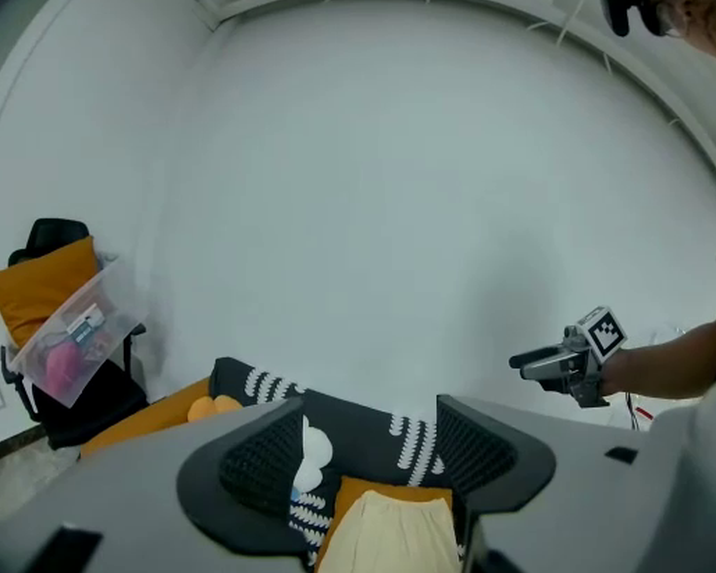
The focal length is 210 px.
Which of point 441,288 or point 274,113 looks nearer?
point 441,288

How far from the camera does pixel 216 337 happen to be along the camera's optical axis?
890 millimetres

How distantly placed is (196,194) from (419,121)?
1.08 meters

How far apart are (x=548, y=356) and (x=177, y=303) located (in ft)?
4.81

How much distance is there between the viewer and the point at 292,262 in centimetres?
79.0

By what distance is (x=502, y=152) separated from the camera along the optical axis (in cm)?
60.7

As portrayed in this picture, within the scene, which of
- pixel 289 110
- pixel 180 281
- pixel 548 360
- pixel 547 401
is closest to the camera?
pixel 548 360

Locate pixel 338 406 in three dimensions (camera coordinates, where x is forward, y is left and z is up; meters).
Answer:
(0.741, 0.079, -0.463)

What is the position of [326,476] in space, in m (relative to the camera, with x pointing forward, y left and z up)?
(0.624, 0.130, -0.714)

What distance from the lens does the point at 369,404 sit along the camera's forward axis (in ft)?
2.48

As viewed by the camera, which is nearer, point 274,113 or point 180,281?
point 274,113

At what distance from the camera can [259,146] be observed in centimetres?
80.1

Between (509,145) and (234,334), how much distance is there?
1.38 m

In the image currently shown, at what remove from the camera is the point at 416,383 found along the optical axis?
0.71 meters

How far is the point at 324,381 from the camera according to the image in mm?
787

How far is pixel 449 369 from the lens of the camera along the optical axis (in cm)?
68.7

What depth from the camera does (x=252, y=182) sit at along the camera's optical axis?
814mm

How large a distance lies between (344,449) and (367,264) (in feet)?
2.30

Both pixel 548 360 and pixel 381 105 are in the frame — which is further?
pixel 381 105

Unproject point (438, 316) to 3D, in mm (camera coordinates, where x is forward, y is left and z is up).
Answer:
(689, -278, -103)

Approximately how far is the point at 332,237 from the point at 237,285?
478 millimetres

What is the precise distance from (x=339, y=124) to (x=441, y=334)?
0.90 m

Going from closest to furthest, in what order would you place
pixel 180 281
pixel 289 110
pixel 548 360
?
1. pixel 548 360
2. pixel 289 110
3. pixel 180 281
